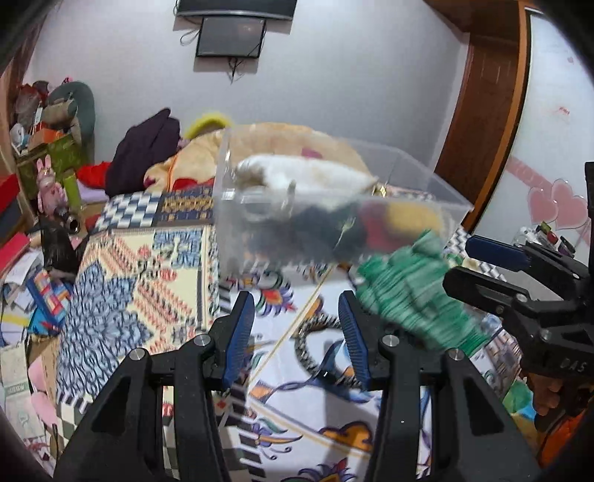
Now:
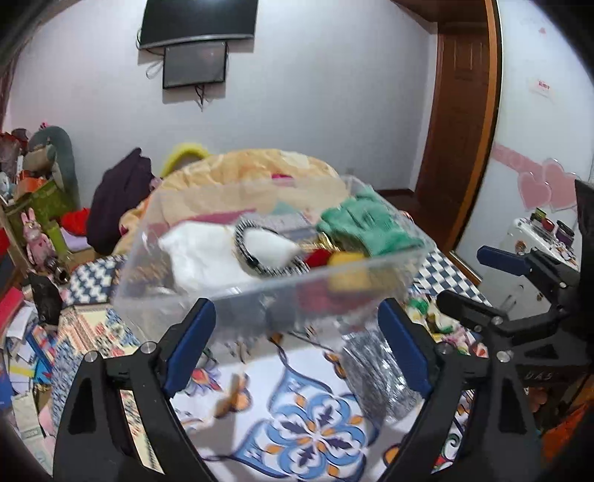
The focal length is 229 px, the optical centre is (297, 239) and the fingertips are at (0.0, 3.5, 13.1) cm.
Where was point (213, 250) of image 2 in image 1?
[296, 173]
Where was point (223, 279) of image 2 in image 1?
[312, 189]
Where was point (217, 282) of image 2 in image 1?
[308, 190]
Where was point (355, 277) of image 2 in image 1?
[413, 213]
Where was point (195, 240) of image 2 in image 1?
[281, 163]
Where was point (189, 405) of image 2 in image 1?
[261, 326]
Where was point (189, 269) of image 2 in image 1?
[281, 179]
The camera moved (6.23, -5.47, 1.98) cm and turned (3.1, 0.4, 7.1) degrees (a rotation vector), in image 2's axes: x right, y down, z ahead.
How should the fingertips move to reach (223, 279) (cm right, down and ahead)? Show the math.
Same point in image 1: (312, 189)
Lens distortion: small
Corrected for the turn = (312, 189) rotated by (-3.1, -0.4, -7.1) degrees = (305, 200)
Parallax in x = 305 - 223 = 82 px
Pixels from centre = 305 - 297 = 8 px
Depth = (focal length * move right - pixels from centre * move ahead) / parallax = (229 * 6.23 - 8 * 1.98) / 82 = (1426.67 - 15.84) / 82 = 1410.83 / 82 = 17.2 cm
Right of the camera ≈ -5.8 cm
Down from the camera ≈ 3.1 cm
Offset = (right, down, depth) - fingertips = (-5.8, 3.1, 17.2) - (0.0, 3.5, 13.1) = (-5.8, -0.4, 4.1) cm
If I closed now, would that point be between the fingertips? no
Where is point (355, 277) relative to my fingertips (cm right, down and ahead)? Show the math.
Same point in image 1: (413, 213)
Lens distortion: too large to triangulate
Depth ≈ 16.1 cm
Right of the camera ≈ 4.2 cm
Down from the camera ≈ 2.8 cm
Offset = (right, down, depth) - fingertips = (4.2, 2.8, 16.1) - (0.0, 3.5, 13.1) = (4.2, -0.7, 3.0) cm
If I closed now, would that point be between the fingertips? no
